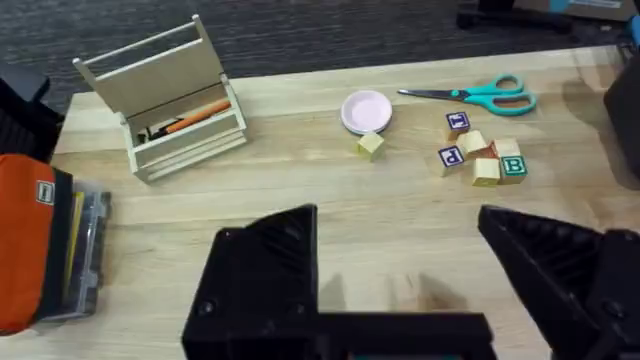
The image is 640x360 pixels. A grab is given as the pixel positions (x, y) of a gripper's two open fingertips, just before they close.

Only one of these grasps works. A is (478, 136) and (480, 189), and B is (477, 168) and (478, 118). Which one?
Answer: A

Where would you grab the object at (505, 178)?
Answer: [[488, 140], [523, 189]]

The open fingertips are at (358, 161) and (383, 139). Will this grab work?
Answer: Yes

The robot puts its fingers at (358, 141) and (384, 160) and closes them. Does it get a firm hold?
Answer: Yes

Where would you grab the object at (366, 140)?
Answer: [[359, 135], [382, 166]]

